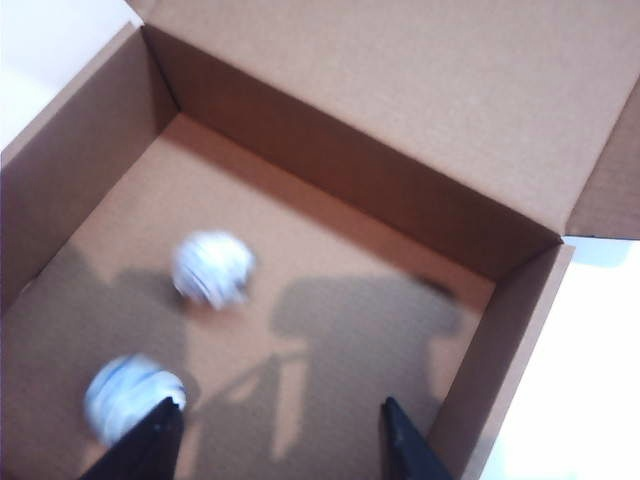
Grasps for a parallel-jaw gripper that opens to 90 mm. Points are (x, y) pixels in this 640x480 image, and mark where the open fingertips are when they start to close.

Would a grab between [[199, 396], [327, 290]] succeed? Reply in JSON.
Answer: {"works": false, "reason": "misses"}

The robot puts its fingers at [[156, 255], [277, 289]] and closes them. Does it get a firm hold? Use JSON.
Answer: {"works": true}

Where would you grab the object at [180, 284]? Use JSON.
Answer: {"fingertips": [[165, 311], [263, 236]]}

